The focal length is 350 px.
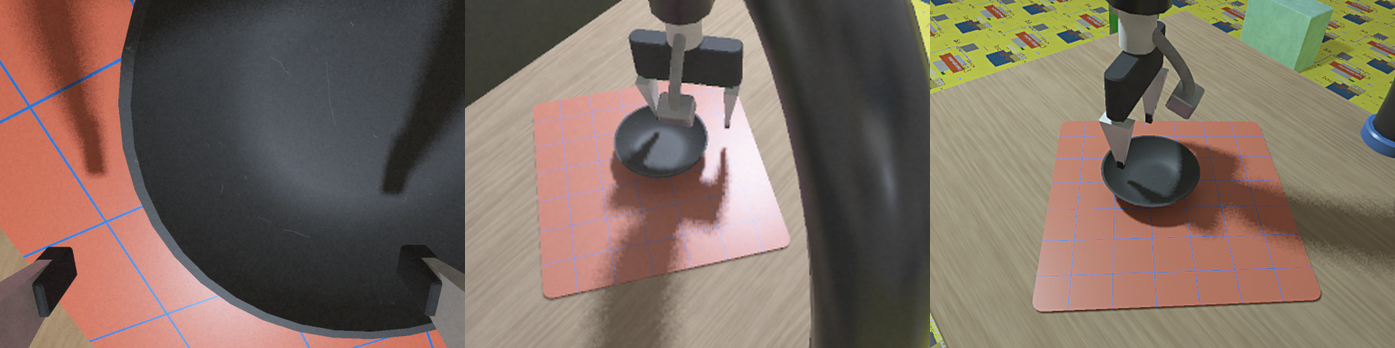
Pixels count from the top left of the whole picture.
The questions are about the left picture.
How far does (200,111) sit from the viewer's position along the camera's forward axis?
10.2cm

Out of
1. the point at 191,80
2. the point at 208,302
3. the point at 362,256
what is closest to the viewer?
the point at 191,80

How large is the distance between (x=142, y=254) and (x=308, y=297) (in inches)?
2.48

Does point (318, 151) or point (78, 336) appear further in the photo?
point (78, 336)

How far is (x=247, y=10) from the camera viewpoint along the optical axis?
94 millimetres

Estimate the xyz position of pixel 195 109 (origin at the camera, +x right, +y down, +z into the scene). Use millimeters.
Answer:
(-11, -19, 101)

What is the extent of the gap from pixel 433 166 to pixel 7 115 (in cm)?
14.0

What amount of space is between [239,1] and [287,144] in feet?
0.145

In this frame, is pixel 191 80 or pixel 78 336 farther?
pixel 78 336

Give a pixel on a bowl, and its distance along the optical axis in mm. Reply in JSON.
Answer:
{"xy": [302, 147], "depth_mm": 112}

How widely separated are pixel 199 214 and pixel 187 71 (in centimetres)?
4.2

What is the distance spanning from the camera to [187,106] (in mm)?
99

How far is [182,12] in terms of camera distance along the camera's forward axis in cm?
8.4

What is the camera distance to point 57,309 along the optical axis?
0.487 feet

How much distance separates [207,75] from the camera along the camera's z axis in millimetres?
99

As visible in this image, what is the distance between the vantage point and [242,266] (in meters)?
0.109

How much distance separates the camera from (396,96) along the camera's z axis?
105 millimetres

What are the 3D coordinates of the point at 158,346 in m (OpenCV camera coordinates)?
(-0.031, 0.074, 0.150)
